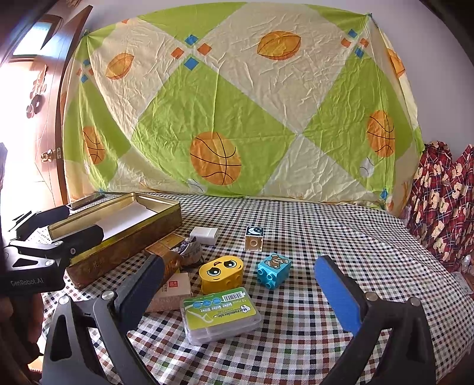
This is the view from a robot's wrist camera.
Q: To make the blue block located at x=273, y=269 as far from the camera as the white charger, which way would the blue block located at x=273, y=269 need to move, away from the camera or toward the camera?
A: away from the camera
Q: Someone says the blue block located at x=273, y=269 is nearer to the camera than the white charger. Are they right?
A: yes
